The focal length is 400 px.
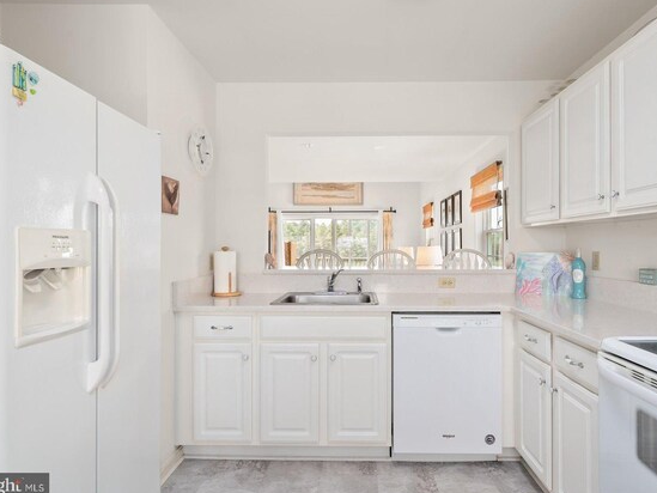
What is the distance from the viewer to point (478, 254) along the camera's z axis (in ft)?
9.32

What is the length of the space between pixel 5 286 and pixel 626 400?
1.59 metres

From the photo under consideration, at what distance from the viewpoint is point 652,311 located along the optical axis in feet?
5.73

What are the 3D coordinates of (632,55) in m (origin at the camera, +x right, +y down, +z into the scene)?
(1.21, -0.76, 1.51)

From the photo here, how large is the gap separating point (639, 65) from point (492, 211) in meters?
2.88

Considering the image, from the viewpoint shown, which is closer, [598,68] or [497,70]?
[598,68]

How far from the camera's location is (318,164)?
5330mm

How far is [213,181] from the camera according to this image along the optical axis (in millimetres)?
2781

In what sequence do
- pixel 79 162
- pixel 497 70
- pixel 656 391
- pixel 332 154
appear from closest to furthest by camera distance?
pixel 656 391 < pixel 79 162 < pixel 497 70 < pixel 332 154

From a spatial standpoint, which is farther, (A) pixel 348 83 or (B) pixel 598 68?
(A) pixel 348 83

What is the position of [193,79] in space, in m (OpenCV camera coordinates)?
(-0.82, -1.02, 2.45)

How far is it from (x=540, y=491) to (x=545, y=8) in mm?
2354

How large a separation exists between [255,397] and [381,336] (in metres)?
0.76

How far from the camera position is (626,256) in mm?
1983

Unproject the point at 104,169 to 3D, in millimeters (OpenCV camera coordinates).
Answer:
(-676, -234, 1240)

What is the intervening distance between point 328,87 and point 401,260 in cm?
137

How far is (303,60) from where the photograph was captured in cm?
246

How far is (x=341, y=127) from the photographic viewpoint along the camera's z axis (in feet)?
9.08

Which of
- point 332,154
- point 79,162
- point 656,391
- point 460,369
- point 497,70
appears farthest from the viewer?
point 332,154

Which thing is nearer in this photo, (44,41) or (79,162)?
(79,162)

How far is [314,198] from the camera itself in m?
7.39

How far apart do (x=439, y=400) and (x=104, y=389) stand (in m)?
1.58

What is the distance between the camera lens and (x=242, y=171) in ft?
9.29
